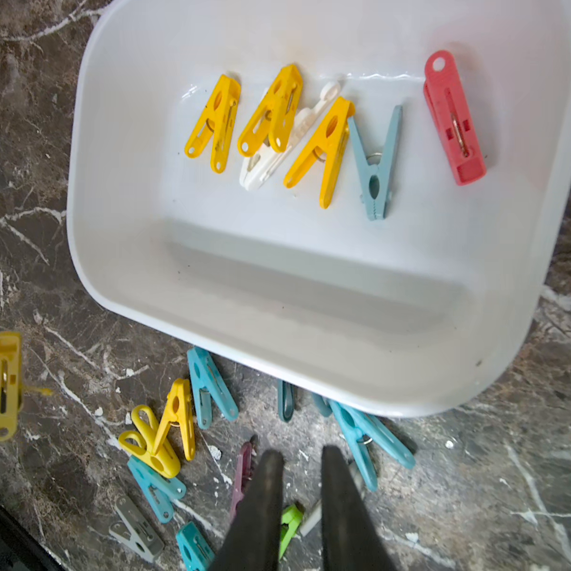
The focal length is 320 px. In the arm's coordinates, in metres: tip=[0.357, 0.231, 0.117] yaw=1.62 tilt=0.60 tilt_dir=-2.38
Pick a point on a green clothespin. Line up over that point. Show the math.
Green clothespin: at (293, 514)
Where the gripper would land: (341, 414)
Offset right in the image ~ -0.050 m
Offset up in the image ~ -0.094 m
Image right, in the arm's axes = (cos(yaw), sin(yaw)) = (cos(1.62), sin(1.62)) = (-0.049, 0.999)
Image up, in the arm's axes = (-sin(yaw), cos(yaw)) = (-0.999, -0.049)
Move = offset right * image right + offset up * image up = -0.050 * (-0.049, 0.999) + (-0.094) * (-0.999, -0.049) = (0.096, -0.045) m
Target = tip + move = (0.357, 0.231) + (0.096, -0.045) = (0.453, 0.186) m
Length of the move = sqrt(0.096**2 + (-0.045)**2) = 0.106 m
Lined up already (within 0.02 m)? 0.106 >= 0.02, so no
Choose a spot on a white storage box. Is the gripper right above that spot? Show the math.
White storage box: at (385, 312)
Where the gripper would land: (341, 414)
Offset right in the image ~ 0.008 m
Offset up in the image ~ 0.034 m
Image right, in the arm's axes = (cos(yaw), sin(yaw)) = (cos(1.62), sin(1.62)) = (-0.049, 0.999)
Image up, in the arm's axes = (-sin(yaw), cos(yaw)) = (-0.999, -0.049)
Move = offset right * image right + offset up * image up = 0.008 * (-0.049, 0.999) + 0.034 * (-0.999, -0.049) = (-0.034, 0.006) m
Target = tip + move = (0.357, 0.231) + (-0.034, 0.006) = (0.323, 0.237) m
Length of the move = sqrt((-0.034)**2 + 0.006**2) = 0.035 m
Lined up (within 0.02 m)? 0.035 >= 0.02, so no
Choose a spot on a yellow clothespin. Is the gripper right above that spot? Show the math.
Yellow clothespin: at (325, 145)
Where the gripper would land: (341, 414)
Offset right in the image ~ -0.024 m
Offset up in the image ~ 0.121 m
Image right, in the arm's axes = (cos(yaw), sin(yaw)) = (cos(1.62), sin(1.62)) = (-0.049, 0.999)
Image up, in the arm's axes = (-sin(yaw), cos(yaw)) = (-0.999, -0.049)
Move = offset right * image right + offset up * image up = -0.024 * (-0.049, 0.999) + 0.121 * (-0.999, -0.049) = (-0.120, -0.030) m
Target = tip + move = (0.357, 0.231) + (-0.120, -0.030) = (0.237, 0.201) m
Length of the move = sqrt((-0.120)**2 + (-0.030)**2) = 0.124 m
Lined up (within 0.02 m)? 0.124 >= 0.02, so no
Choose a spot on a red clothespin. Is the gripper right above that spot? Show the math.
Red clothespin: at (446, 98)
Where the gripper would land: (341, 414)
Offset right in the image ~ 0.037 m
Offset up in the image ~ 0.128 m
Image right, in the arm's axes = (cos(yaw), sin(yaw)) = (cos(1.62), sin(1.62)) = (-0.049, 0.999)
Image up, in the arm's axes = (-sin(yaw), cos(yaw)) = (-0.999, -0.049)
Move = offset right * image right + offset up * image up = 0.037 * (-0.049, 0.999) + 0.128 * (-0.999, -0.049) = (-0.130, 0.031) m
Target = tip + move = (0.357, 0.231) + (-0.130, 0.031) = (0.227, 0.262) m
Length of the move = sqrt((-0.130)**2 + 0.031**2) = 0.134 m
Lined up (within 0.02 m)? 0.134 >= 0.02, so no
